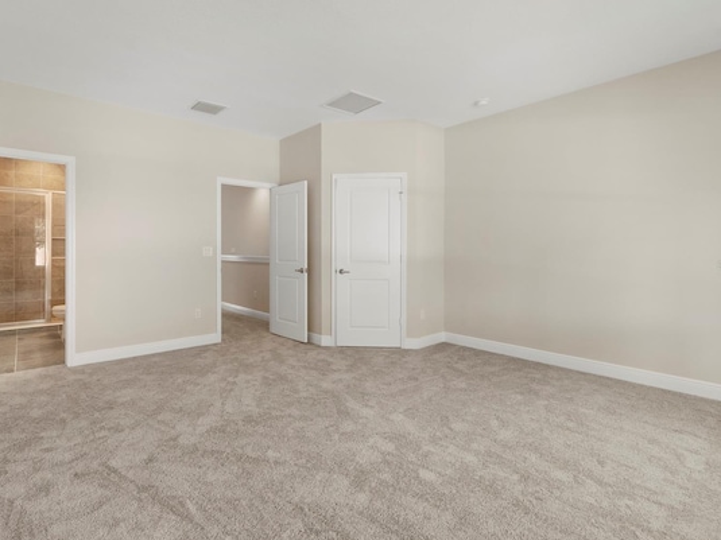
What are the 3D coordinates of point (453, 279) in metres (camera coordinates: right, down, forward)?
(1.19, 0.12, 5.20)

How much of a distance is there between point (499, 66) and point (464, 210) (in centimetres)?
185

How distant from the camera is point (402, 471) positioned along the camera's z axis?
212 cm

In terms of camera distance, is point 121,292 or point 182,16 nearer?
point 182,16

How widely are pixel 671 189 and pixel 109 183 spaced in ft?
17.7

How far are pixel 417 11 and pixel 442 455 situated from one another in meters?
2.83

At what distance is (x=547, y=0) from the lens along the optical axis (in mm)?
2624

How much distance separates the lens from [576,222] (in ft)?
13.6

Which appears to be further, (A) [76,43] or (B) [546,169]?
(B) [546,169]

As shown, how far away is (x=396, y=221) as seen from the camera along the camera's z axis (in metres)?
4.89

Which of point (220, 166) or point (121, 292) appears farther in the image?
point (220, 166)

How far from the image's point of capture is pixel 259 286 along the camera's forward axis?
7.07m

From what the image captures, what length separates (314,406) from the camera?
9.82 ft

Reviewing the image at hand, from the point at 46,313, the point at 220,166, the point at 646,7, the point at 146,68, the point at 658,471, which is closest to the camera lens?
the point at 658,471

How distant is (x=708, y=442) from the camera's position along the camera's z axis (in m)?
2.62

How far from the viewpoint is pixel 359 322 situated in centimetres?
494

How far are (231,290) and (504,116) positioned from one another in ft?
18.9

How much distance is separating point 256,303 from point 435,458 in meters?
5.39

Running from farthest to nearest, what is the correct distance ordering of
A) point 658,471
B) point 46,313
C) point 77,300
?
point 46,313, point 77,300, point 658,471

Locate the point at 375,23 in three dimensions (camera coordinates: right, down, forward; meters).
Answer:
(0.10, -1.75, 2.80)

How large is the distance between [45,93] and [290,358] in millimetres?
3642

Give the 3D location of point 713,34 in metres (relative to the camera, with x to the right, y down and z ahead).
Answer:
(2.60, -1.74, 3.09)

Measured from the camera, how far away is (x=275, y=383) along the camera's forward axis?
138 inches
